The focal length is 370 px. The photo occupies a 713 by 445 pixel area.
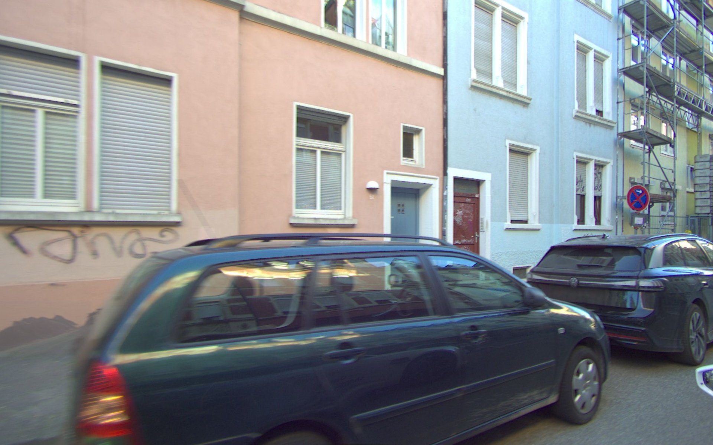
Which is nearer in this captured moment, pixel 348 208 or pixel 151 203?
pixel 151 203

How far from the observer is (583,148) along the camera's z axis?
1142cm

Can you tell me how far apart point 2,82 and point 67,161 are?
1025 millimetres

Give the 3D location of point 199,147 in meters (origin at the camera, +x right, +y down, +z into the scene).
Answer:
(-2.35, -1.11, 5.40)

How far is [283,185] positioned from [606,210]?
11292 mm

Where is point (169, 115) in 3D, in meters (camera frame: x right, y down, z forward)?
(-2.67, -1.49, 5.16)

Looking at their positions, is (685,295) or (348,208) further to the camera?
(348,208)

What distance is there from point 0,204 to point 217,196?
7.87ft

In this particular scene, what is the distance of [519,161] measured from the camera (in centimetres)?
1021

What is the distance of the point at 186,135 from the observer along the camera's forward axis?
17.4ft

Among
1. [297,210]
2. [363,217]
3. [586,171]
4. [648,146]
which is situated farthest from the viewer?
[648,146]

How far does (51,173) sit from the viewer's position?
4.71m

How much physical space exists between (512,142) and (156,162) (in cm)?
847

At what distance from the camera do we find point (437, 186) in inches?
324

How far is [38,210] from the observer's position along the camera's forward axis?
435 cm

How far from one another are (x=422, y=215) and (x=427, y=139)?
1.62 m

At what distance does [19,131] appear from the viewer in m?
4.50

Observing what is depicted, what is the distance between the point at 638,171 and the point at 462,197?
673 cm

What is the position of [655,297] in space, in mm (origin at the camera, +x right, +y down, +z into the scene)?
(3335, 780, 4122)

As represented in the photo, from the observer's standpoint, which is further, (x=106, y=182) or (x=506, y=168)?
(x=506, y=168)

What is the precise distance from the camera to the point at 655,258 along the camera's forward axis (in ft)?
14.3

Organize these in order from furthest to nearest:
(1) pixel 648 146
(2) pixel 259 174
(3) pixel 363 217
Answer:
(1) pixel 648 146 → (3) pixel 363 217 → (2) pixel 259 174

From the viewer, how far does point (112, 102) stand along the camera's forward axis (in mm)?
4926
